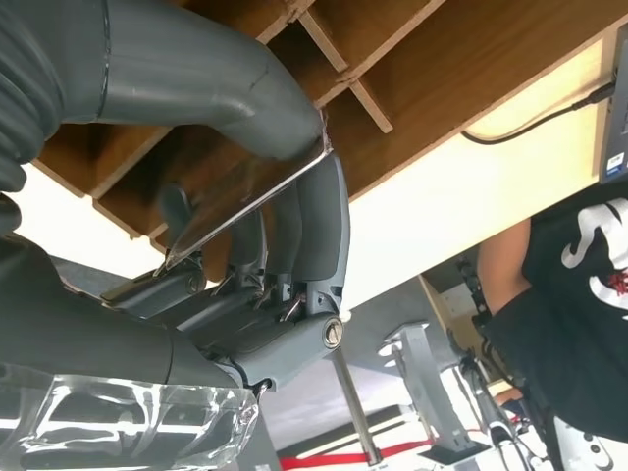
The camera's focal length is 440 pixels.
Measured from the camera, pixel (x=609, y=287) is 81.2 centimeters away.
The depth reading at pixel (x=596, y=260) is 83.4 centimeters.
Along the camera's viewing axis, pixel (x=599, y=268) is 82.8 centimeters out.
